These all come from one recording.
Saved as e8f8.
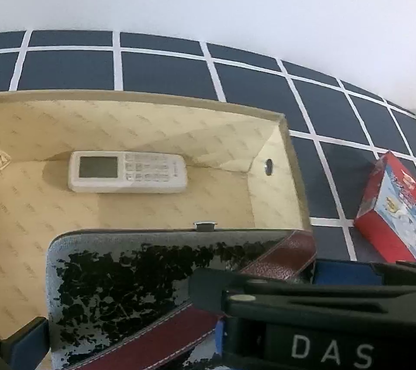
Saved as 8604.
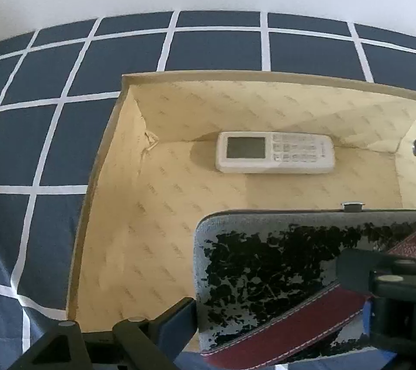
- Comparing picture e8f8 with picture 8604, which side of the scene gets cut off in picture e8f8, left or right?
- left
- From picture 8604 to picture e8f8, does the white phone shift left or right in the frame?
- left
